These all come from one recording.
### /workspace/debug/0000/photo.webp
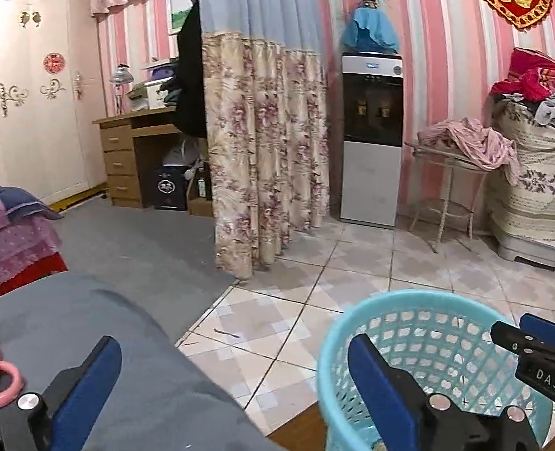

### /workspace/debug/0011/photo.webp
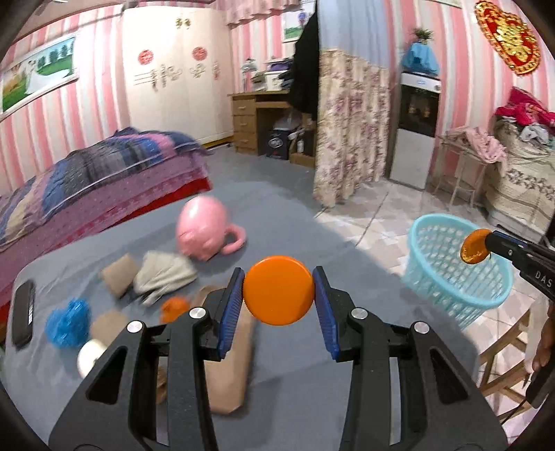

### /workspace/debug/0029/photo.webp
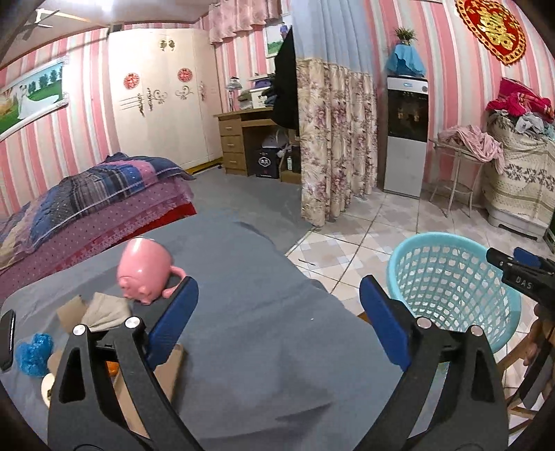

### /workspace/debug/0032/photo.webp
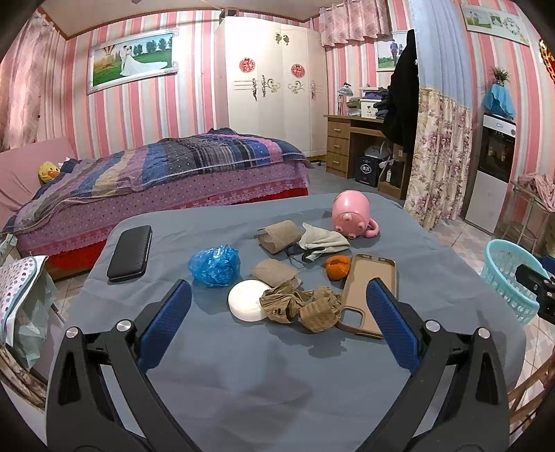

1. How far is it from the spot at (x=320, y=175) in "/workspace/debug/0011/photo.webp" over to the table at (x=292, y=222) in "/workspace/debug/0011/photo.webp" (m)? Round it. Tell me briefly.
0.9 metres
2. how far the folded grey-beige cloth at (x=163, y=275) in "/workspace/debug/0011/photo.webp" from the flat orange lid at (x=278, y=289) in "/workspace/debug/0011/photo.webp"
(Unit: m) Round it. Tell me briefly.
Roughly 0.2 metres in a straight line.
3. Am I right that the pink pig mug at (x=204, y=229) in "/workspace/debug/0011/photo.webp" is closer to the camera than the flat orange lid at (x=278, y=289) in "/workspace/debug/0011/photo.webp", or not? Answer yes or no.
No
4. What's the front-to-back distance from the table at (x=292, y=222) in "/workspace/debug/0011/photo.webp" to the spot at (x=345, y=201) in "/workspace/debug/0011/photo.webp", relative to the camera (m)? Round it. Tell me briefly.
Something like 1.1 metres.
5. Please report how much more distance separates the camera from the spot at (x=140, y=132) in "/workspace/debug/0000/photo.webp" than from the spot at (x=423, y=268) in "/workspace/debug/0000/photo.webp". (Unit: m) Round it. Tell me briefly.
By about 0.6 metres.
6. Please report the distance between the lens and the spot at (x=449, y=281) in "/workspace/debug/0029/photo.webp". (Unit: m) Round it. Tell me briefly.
The spot at (x=449, y=281) in "/workspace/debug/0029/photo.webp" sits about 0.3 metres away.
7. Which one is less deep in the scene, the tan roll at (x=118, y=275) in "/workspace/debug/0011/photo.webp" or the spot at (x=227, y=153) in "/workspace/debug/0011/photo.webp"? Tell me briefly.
The tan roll at (x=118, y=275) in "/workspace/debug/0011/photo.webp" is closer to the camera.
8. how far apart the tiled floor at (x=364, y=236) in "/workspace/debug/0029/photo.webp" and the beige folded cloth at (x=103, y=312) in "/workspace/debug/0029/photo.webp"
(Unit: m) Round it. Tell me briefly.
The distance is about 1.2 metres.
